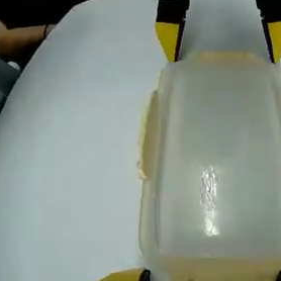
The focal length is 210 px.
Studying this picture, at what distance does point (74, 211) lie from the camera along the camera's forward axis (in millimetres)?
165

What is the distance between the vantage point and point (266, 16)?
0.129 meters

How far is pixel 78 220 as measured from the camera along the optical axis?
0.159m

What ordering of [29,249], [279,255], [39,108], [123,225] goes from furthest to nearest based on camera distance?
[39,108]
[29,249]
[123,225]
[279,255]

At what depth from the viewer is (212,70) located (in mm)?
172

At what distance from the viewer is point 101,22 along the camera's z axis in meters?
0.324

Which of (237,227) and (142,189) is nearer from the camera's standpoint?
(237,227)

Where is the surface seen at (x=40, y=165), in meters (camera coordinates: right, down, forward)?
(-0.105, 0.020, 0.204)

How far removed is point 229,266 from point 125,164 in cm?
10.7

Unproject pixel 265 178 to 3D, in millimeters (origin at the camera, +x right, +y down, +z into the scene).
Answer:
(76, 22, 114)

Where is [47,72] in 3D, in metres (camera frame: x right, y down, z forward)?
(-0.147, -0.106, 0.295)

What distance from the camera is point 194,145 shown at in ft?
0.466

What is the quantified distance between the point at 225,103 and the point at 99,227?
0.436 feet

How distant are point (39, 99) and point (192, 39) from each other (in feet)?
0.665

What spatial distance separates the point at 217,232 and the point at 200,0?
33.0 centimetres

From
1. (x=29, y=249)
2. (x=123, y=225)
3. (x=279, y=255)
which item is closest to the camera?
(x=279, y=255)

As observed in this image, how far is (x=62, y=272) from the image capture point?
0.144 metres

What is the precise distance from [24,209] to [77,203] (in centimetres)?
7.2

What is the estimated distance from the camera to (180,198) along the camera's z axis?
128 millimetres

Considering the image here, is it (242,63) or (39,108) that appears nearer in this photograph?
(242,63)

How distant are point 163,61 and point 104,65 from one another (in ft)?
0.242

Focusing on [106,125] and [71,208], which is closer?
[71,208]

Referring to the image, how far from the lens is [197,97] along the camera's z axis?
161 mm
